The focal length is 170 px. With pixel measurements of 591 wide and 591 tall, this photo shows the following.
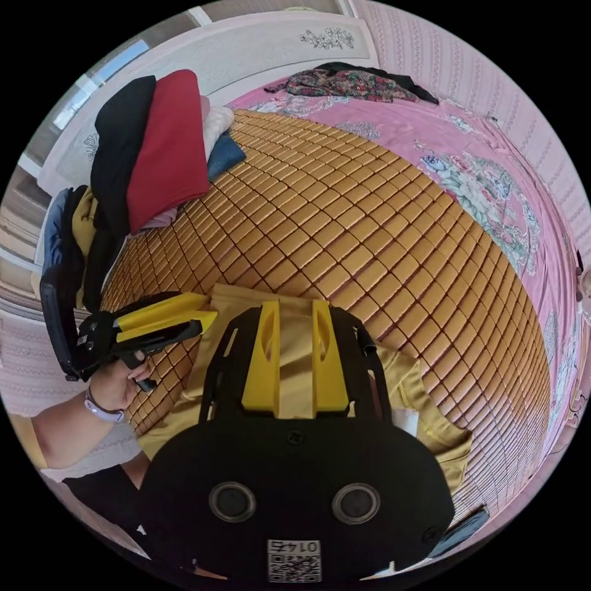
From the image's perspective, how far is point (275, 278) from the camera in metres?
0.20

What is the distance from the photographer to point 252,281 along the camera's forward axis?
205 mm

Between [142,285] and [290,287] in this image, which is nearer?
[290,287]

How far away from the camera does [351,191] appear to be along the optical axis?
0.20m

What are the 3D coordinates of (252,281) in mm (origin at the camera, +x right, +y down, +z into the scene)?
(-54, -24, 205)

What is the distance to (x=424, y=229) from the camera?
0.577ft

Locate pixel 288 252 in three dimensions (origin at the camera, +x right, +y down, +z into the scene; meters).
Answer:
(-0.009, -0.059, 0.203)

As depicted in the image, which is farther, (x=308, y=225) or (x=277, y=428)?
(x=308, y=225)

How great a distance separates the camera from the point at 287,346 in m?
0.18

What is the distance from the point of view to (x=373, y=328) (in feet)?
0.55

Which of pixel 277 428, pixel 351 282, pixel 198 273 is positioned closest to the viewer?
pixel 277 428

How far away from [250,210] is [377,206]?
0.18 metres

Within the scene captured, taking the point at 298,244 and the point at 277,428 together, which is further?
the point at 298,244

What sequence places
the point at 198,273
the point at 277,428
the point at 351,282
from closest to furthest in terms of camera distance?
the point at 277,428
the point at 351,282
the point at 198,273

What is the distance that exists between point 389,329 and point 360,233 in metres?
0.12

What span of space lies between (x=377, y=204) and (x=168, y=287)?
338 mm

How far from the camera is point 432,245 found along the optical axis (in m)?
0.17

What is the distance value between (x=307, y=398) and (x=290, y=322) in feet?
0.28

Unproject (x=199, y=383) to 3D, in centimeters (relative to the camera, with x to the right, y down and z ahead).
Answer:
(-12.8, 10.8, 19.2)

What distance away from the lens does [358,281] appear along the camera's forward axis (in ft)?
0.59

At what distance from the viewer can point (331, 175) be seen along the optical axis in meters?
0.22

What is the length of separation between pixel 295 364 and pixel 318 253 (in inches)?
5.01

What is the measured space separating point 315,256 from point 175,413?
0.993 feet
